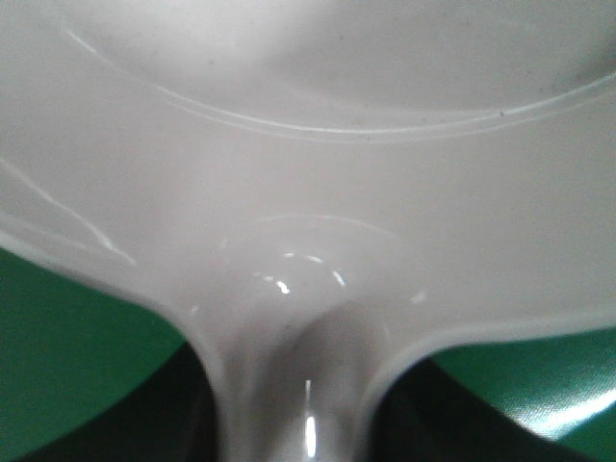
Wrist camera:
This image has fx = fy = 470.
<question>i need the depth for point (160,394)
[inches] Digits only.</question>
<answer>3.0</answer>
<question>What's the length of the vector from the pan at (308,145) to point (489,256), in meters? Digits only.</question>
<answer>0.048</answer>
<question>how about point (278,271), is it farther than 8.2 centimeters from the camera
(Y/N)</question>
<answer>Y.</answer>
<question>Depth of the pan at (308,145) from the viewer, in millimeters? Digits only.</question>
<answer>114</answer>
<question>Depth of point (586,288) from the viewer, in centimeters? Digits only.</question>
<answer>11.0</answer>
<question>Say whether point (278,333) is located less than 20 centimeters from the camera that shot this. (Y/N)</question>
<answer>Y.</answer>
